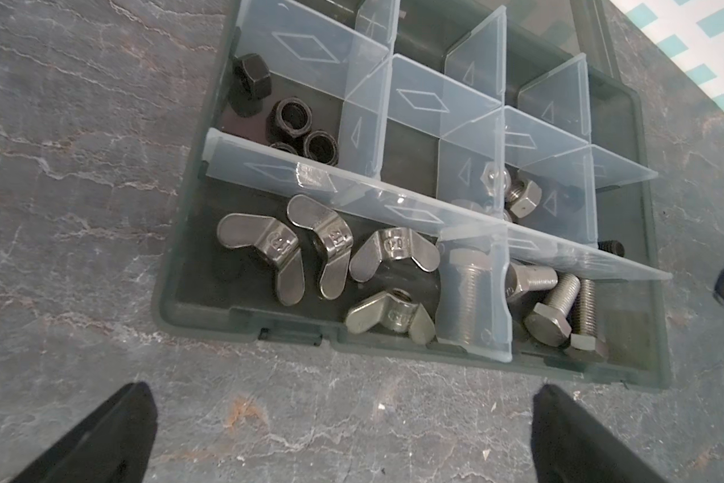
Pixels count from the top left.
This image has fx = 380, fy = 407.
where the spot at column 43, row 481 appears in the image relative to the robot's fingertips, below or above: below
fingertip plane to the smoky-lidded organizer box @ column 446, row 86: 14 centimetres
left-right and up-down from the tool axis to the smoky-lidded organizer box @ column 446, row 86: 6 centimetres right, then 4 centimetres up
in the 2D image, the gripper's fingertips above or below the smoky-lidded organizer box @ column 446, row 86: below
